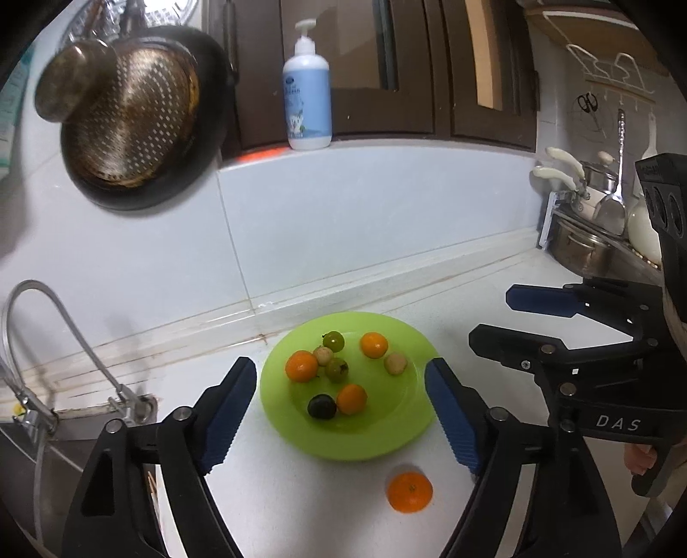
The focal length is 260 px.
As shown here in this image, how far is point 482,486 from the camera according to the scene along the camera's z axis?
1.76 inches

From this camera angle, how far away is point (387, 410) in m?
0.266

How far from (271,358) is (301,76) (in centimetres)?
35.1

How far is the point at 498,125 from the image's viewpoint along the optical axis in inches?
16.72

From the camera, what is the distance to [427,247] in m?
0.437

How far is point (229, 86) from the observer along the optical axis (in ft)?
0.665

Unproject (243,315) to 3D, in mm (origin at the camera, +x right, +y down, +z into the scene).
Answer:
(-139, 35, 360)

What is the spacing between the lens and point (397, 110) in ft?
1.157

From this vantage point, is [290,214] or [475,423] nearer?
[475,423]

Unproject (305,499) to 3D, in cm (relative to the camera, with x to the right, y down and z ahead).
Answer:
(-3.3, 19.7, 19.1)

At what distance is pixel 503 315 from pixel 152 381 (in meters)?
0.569

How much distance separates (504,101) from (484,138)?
0.456 ft

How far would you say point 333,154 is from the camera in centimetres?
29.7

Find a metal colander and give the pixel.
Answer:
[133,120]

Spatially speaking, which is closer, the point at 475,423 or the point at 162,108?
the point at 475,423

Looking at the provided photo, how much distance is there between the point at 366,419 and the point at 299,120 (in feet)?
1.159

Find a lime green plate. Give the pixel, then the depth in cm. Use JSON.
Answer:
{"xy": [378, 434], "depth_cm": 23.6}

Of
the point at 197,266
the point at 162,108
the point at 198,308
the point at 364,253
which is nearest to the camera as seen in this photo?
the point at 162,108

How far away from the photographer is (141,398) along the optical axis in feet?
0.927

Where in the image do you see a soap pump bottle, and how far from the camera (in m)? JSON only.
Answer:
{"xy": [307, 99], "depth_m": 0.252}
